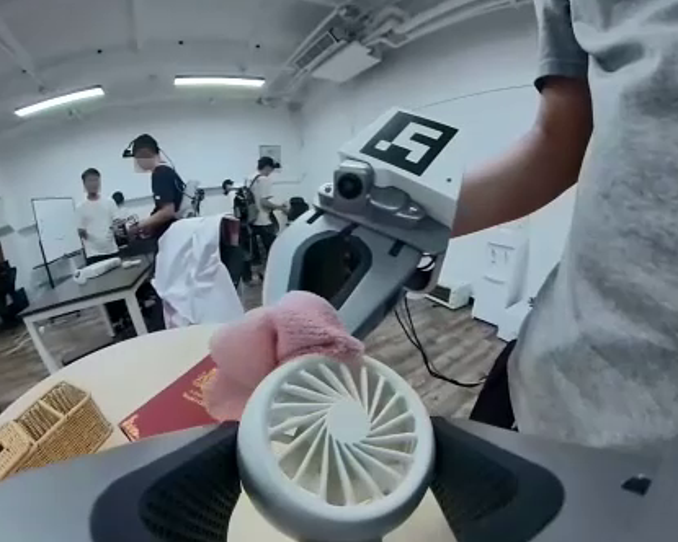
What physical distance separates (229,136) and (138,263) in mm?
3455

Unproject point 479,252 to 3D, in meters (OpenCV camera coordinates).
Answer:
(1.418, -0.215, 2.333)

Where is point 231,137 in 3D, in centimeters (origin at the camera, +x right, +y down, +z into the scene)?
(-194.5, -249.5, 412.3)

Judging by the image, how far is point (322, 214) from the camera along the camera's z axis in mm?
187

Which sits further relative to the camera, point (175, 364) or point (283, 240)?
point (175, 364)

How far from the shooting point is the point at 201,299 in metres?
0.913

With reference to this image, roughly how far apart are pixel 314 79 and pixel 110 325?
501.4 centimetres

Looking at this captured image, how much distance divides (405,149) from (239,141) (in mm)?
5057

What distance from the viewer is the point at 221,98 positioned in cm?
383.9

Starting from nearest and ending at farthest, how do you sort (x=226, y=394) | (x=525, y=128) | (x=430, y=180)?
(x=226, y=394)
(x=430, y=180)
(x=525, y=128)

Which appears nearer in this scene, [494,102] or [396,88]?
[494,102]

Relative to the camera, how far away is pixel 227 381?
0.105 m

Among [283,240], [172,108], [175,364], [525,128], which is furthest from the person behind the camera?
[172,108]

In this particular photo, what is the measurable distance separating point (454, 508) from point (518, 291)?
2.498 m

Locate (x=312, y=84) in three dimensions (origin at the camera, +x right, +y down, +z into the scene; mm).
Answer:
(-467, -3576, 4186)

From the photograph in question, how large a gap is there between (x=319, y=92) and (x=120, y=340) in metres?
4.881

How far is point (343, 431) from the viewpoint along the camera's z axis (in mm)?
68

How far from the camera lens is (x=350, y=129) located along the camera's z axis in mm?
3693

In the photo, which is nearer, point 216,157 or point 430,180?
point 430,180

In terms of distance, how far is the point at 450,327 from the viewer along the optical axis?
213.3 centimetres

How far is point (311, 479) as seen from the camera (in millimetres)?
57

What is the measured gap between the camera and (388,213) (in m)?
0.161
